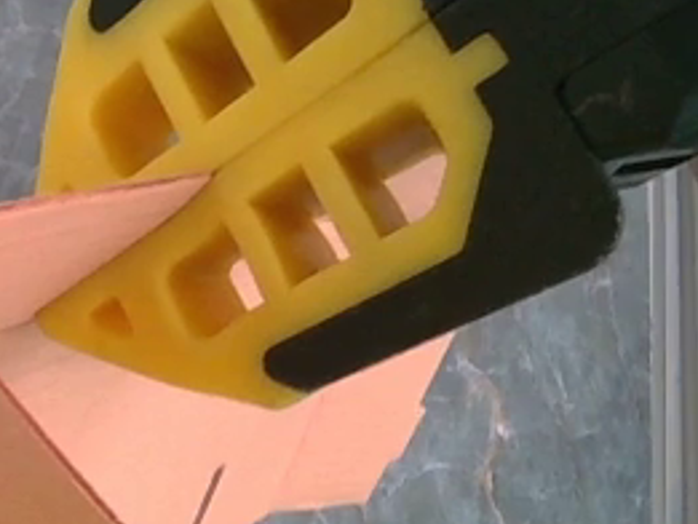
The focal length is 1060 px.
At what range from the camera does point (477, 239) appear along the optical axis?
98mm

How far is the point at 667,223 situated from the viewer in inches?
22.31

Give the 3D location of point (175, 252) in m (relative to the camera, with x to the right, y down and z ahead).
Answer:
(-0.019, -0.001, 0.113)

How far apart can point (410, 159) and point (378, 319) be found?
1.6cm

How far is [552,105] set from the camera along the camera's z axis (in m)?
0.093

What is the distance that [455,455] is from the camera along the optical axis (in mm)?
398

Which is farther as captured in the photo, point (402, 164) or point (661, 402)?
point (661, 402)

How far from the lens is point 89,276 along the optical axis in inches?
4.66

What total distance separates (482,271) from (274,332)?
0.075 feet

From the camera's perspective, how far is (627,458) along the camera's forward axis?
17.87 inches

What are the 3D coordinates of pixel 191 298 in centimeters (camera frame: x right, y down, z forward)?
(-1.7, 0.4, 11.5)

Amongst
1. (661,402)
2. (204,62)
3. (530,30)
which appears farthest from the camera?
(661,402)

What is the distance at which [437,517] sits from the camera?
37.7cm

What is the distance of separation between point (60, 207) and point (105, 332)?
0.118ft

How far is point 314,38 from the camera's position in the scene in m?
0.112

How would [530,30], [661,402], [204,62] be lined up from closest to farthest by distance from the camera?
[530,30] → [204,62] → [661,402]

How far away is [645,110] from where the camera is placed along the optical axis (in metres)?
0.090

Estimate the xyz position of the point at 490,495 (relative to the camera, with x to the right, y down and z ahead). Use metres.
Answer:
(0.050, 0.085, 0.398)

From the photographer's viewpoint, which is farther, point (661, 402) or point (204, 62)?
point (661, 402)

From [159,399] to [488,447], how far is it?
25.1cm

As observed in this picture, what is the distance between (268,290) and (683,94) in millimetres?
42

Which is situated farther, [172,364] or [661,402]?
[661,402]
